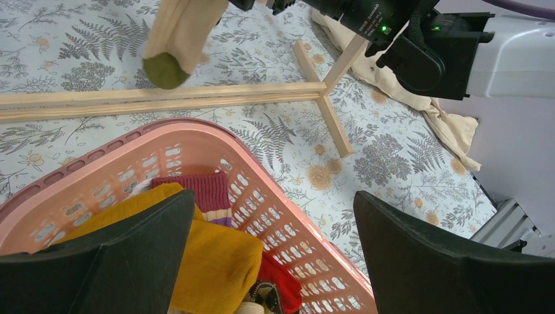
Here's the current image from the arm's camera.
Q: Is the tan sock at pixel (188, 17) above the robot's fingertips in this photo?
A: yes
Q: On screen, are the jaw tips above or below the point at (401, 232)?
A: above
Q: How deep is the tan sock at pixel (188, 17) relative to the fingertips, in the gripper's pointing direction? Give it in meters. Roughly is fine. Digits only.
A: 0.23
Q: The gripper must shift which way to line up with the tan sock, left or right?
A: left
